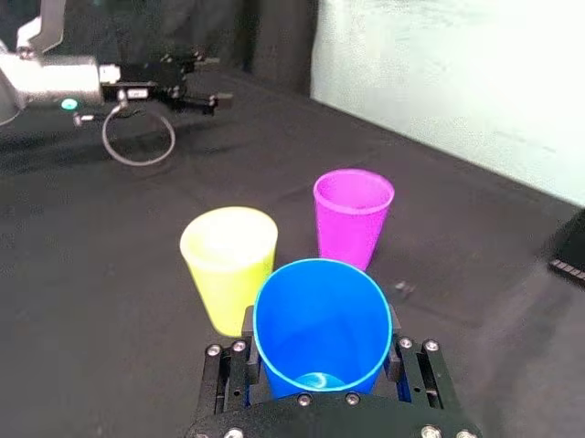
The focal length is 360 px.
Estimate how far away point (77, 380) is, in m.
0.244
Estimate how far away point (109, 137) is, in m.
0.549
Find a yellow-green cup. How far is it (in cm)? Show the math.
Pixel: (228, 244)
Opposite edges: (203, 302), (249, 208)
Span in the image = sqrt((249 - 203)^2 + (302 - 208)^2) = 105 px
Physical span ≈ 7.4 cm
Distance = focal length * physical span / span in the image = 360 * 7.4 / 105 = 25.4 cm
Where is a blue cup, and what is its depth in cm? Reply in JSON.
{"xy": [322, 314], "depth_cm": 18.8}
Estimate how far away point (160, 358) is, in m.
0.259
